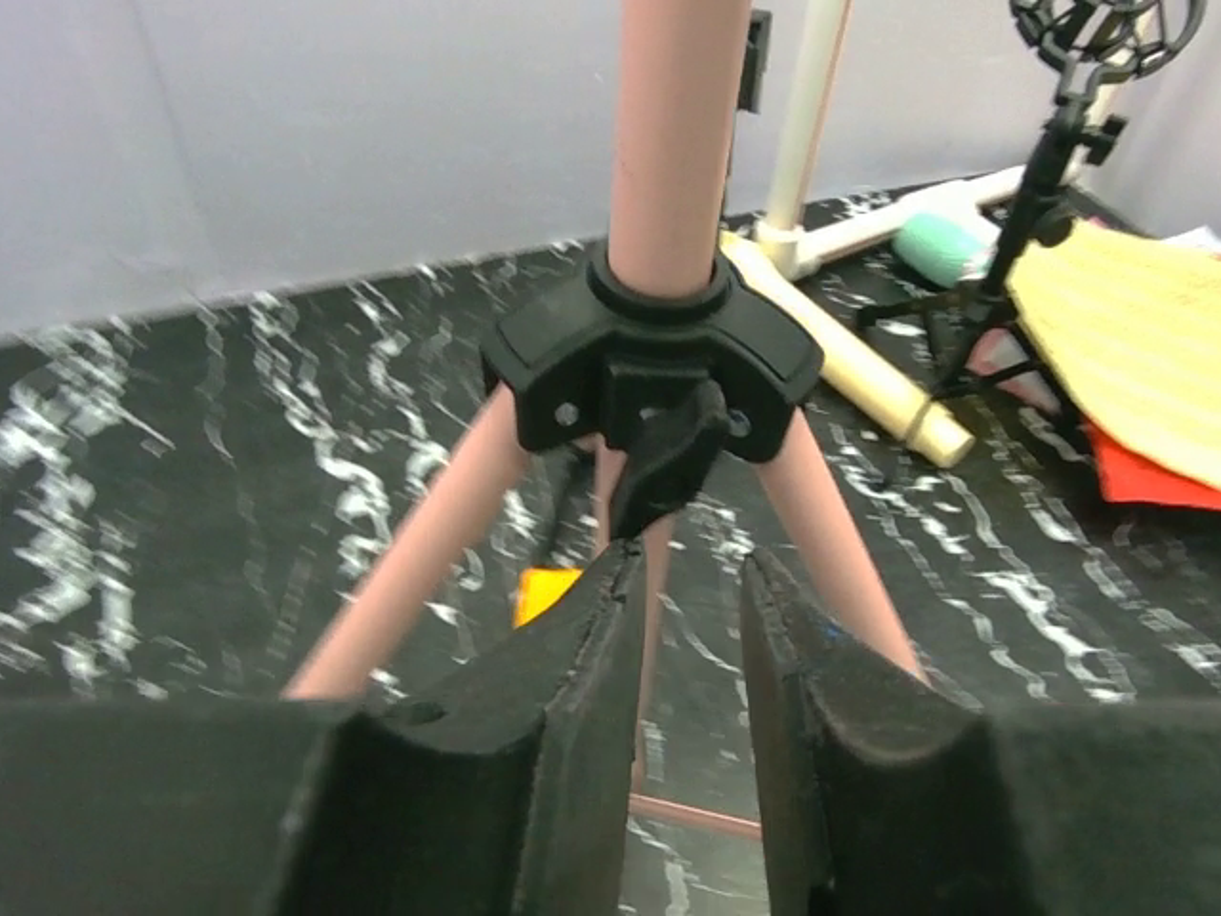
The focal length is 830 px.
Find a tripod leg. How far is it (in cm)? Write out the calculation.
Position in the image: (445, 525)
Opposite edges: (393, 541), (445, 577)
Size in the image = sqrt((445 - 393)^2 + (577 - 541)^2) = 63 px
Actual size: about 1.3 cm
Distance = focal length * actual size / size in the image = 830 * 1.3 / 63 = 17.1 cm
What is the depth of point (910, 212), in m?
0.668
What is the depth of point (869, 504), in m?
0.483
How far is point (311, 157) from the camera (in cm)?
50.7
